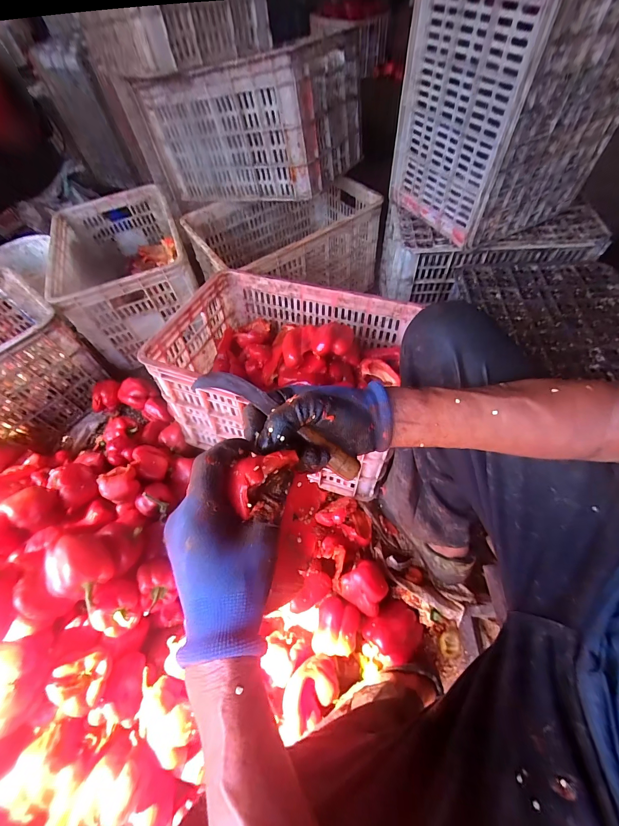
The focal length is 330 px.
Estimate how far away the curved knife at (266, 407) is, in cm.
32.2
